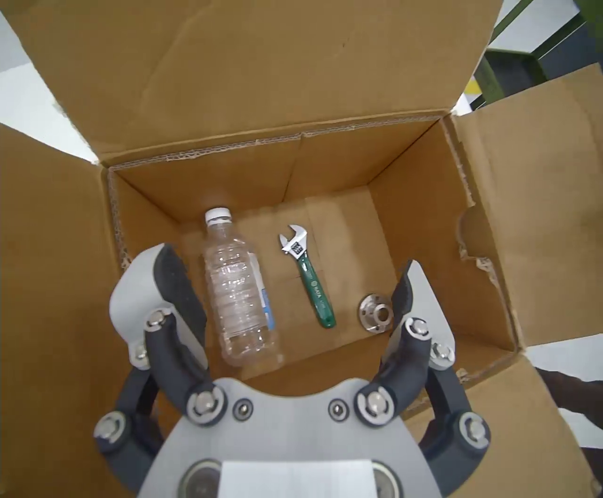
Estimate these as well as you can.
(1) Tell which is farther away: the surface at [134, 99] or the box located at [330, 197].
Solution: The box located at [330, 197].
